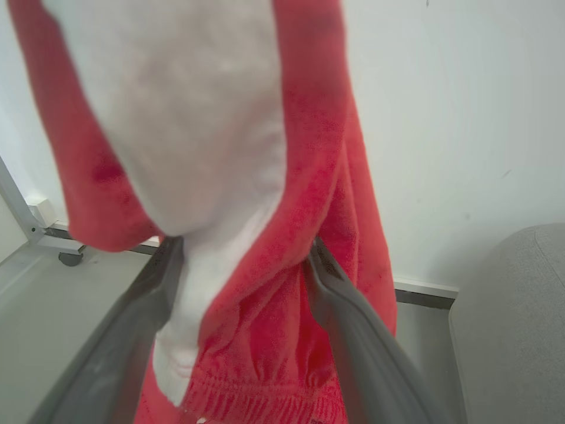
Camera-wise, the point at x=429, y=328 or the point at x=457, y=52, which is closer? Format: JSON
Answer: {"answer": "point at x=457, y=52"}
Camera-wise, the point at x=495, y=76 or the point at x=43, y=262, which is closer? Format: JSON
Answer: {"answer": "point at x=495, y=76"}
Camera-wise, the point at x=475, y=105 or the point at x=483, y=394, which is closer? Format: JSON
Answer: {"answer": "point at x=483, y=394"}
Estimate how far the point at x=483, y=394 lies from the point at x=475, y=105 in the physical scene. In cm, please. Format: JSON
Answer: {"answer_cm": 42.9}
